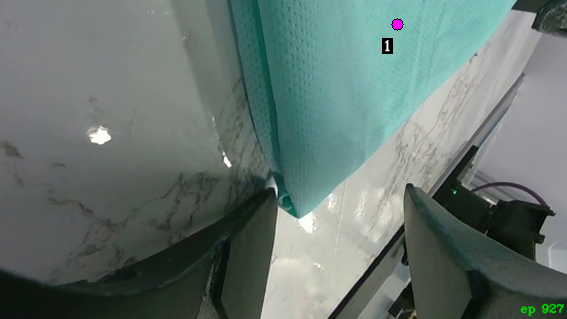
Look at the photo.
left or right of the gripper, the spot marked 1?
right
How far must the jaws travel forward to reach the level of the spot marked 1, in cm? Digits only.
2.6
